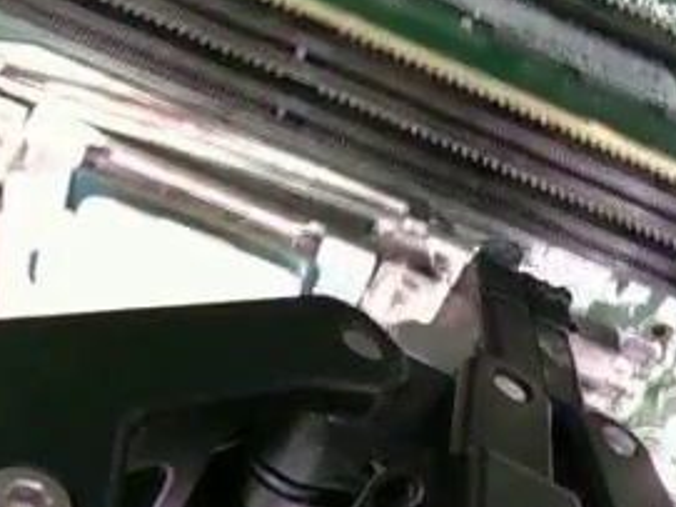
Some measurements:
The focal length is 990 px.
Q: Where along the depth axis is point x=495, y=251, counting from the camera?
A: ~16.3 cm
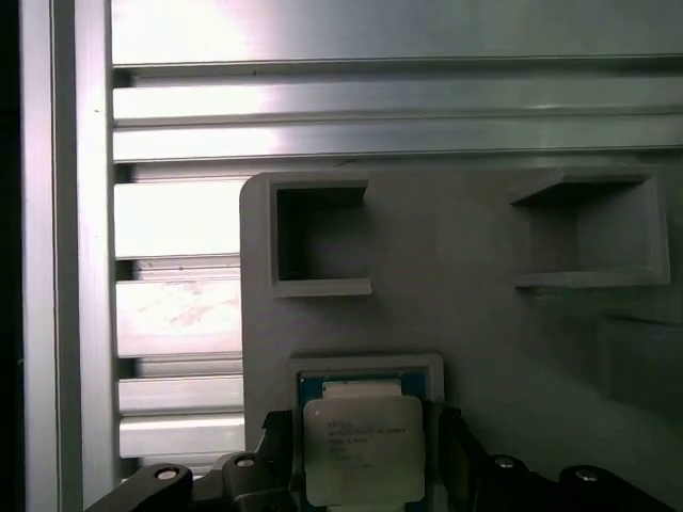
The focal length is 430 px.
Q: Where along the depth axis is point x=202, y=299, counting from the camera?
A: ~17.2 cm
